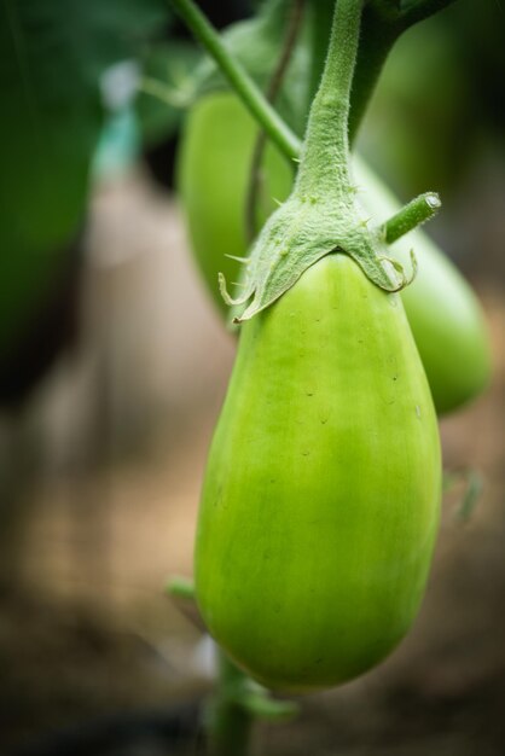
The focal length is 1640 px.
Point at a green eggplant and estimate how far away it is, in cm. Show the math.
Location: (318, 486)
Edges: (296, 688), (343, 254)
Apparent size = √((343 - 296)² + (688 - 254)²) = 437 px
True size ≈ 13.5 cm
Distance from the camera = focal length · true size / apparent size = 1640 · 13.5 / 437 = 50.7 cm
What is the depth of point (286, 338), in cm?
50.1
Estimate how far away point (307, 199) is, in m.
0.515
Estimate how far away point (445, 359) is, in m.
0.724
